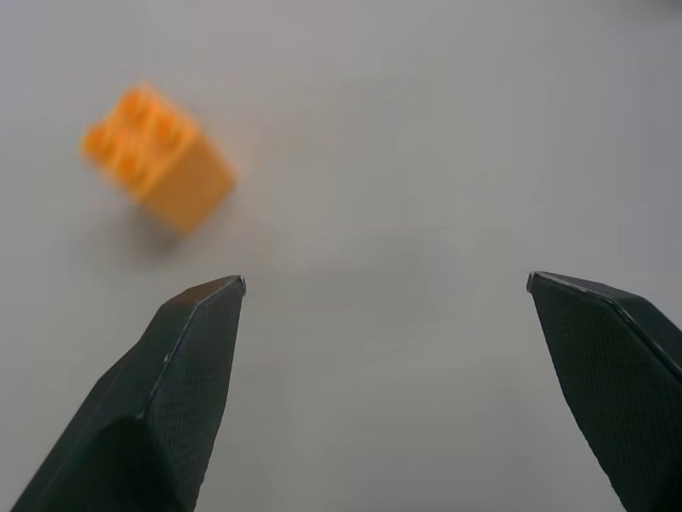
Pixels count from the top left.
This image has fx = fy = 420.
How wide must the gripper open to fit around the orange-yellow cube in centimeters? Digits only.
3.3
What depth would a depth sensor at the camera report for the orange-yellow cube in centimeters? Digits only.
14.4
